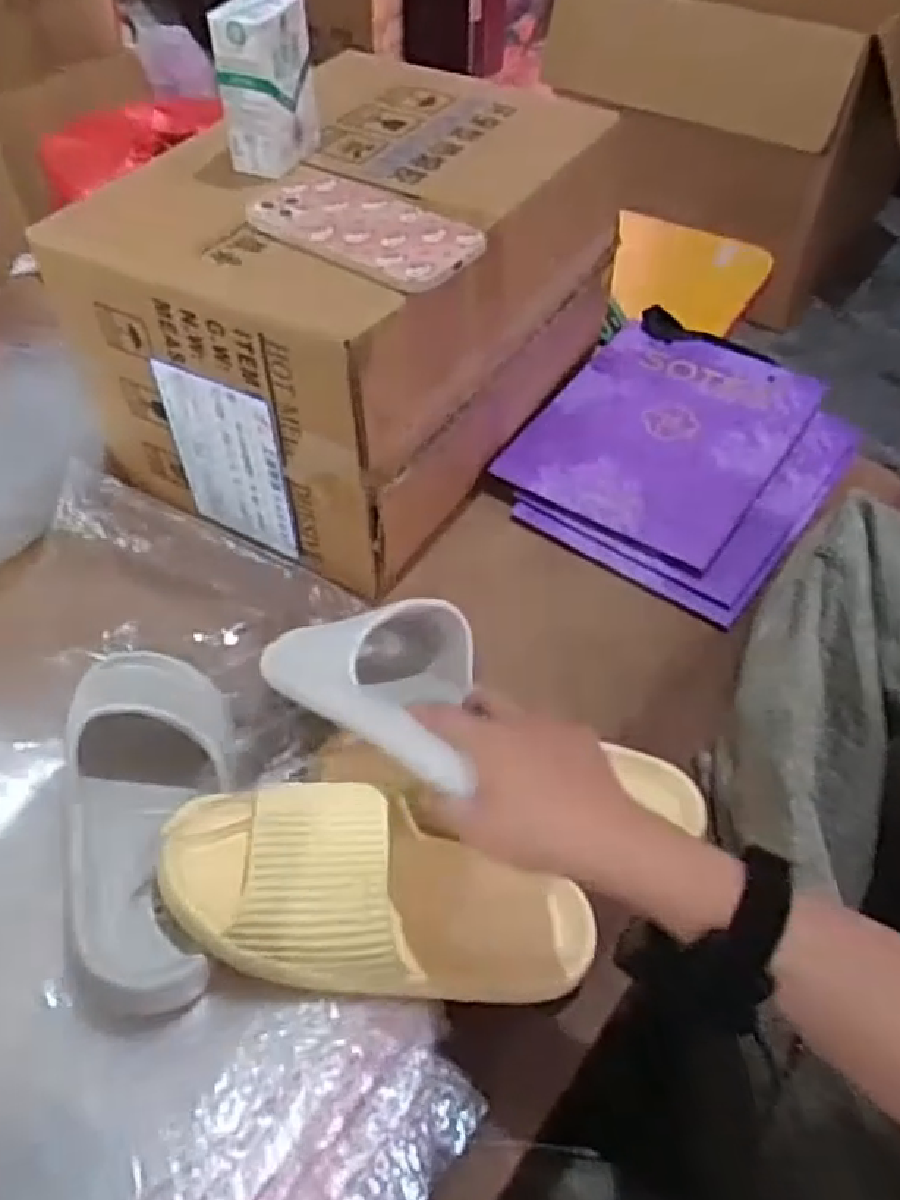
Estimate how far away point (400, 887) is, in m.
0.504
